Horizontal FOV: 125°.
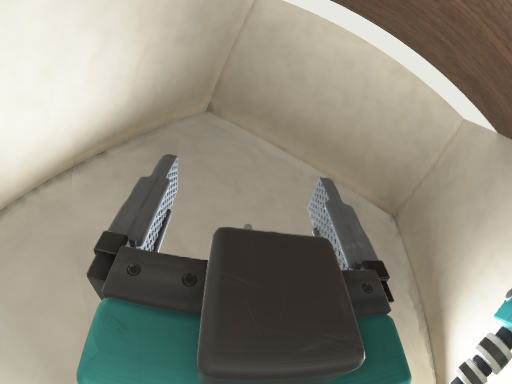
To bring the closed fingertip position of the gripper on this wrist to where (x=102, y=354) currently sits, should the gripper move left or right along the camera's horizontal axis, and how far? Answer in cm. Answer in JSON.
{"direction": "left", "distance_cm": 3.1}

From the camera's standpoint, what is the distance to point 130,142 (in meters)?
2.669

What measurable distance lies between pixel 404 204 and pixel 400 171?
77.8 centimetres

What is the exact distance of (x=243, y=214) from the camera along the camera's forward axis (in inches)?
100.65

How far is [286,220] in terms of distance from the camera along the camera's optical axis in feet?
9.224

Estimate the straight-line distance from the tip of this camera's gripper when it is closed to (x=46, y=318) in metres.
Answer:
1.674

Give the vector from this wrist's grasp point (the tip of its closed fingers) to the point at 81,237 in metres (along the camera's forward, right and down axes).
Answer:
(1.288, -1.351, 0.360)

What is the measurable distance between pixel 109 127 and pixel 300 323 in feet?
9.284

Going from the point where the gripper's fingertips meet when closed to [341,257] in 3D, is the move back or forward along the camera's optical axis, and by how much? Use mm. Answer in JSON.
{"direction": "back", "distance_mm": 49}

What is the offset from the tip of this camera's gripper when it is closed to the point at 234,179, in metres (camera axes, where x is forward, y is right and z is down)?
(2.875, -0.274, -0.157)

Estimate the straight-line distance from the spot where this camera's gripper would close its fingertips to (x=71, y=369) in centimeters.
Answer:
156.8

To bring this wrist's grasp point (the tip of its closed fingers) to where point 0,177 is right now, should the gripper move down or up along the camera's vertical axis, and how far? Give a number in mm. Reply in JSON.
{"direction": "up", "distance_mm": 108}

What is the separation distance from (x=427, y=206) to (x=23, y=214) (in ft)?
18.428

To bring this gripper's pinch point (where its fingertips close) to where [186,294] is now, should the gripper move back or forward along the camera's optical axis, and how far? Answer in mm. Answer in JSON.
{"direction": "back", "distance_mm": 98}

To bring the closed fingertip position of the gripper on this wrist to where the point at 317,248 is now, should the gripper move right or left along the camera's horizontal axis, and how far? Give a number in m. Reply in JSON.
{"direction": "right", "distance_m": 0.021}

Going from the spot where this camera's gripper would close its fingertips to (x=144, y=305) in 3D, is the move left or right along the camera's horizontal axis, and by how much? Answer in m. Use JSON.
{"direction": "left", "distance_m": 0.025}

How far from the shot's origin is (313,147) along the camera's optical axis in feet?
14.576

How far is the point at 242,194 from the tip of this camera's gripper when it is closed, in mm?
2693

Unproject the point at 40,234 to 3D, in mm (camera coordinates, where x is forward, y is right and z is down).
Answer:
(1243, -1663, 328)

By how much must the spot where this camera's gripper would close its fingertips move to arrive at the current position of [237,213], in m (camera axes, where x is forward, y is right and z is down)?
(2.368, -0.195, 0.239)
